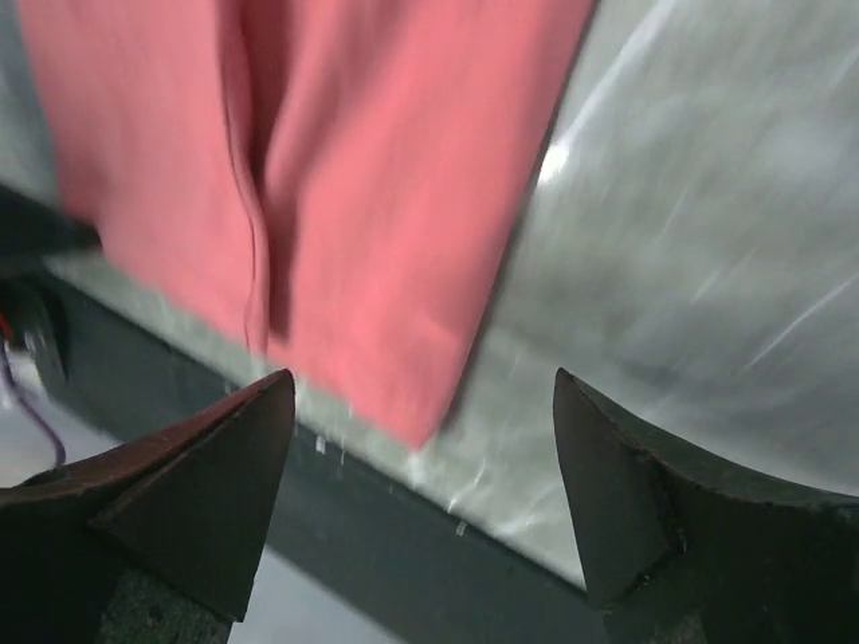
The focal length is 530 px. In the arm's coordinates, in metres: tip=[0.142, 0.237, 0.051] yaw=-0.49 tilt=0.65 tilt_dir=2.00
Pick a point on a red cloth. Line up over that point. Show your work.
Red cloth: pixel (309, 168)
Where the gripper would land: (488, 324)
Offset right in the image ≈ -0.072 m
Offset up in the image ≈ 0.044 m
Image right, in the arm's axes = (cos(yaw), sin(yaw)) = (cos(-0.49), sin(-0.49)) = (0.882, -0.471)
Image up, in the arm's axes = (-sin(yaw), cos(yaw)) = (0.471, 0.882)
Move = offset right × image right + offset up × image up = -0.072 × (0.882, -0.471) + 0.044 × (0.471, 0.882) = (-0.043, 0.073) m
Target = tip + move = (0.142, 0.237) + (-0.043, 0.073) = (0.099, 0.310) m
Distance to move = √((-0.043)² + 0.073²) = 0.085 m
Already lined up (within 0.02 m)? 0.085 ≥ 0.02, so no
